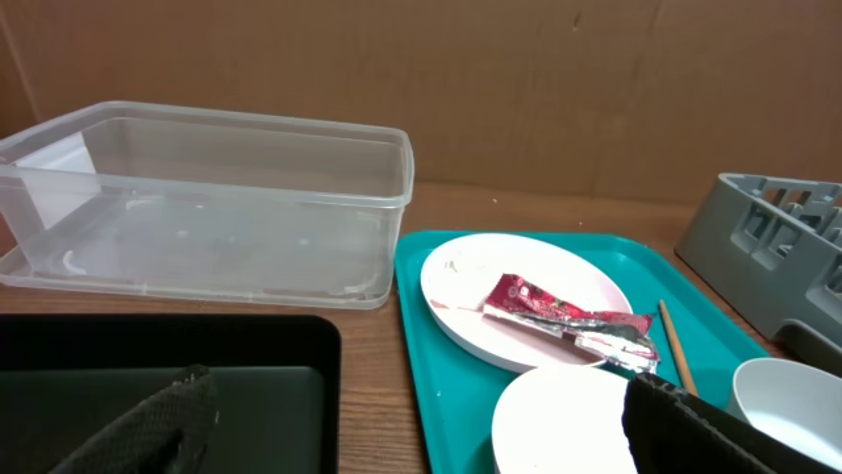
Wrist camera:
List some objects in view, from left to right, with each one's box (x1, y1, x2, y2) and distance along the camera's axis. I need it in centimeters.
- clear plastic container: [0, 103, 413, 309]; 29.9 cm
- black tray: [0, 315, 341, 474]; 28.7 cm
- teal tray: [395, 230, 768, 474]; 29.7 cm
- white plate: [421, 234, 632, 373]; 40.0 cm
- red snack wrapper: [483, 274, 659, 371]; 31.1 cm
- white plate: [492, 365, 637, 474]; 26.5 cm
- wooden stick: [659, 300, 697, 396]; 36.3 cm
- gray plastic basket: [676, 174, 842, 377]; 40.8 cm
- white bowl: [729, 358, 842, 470]; 29.7 cm

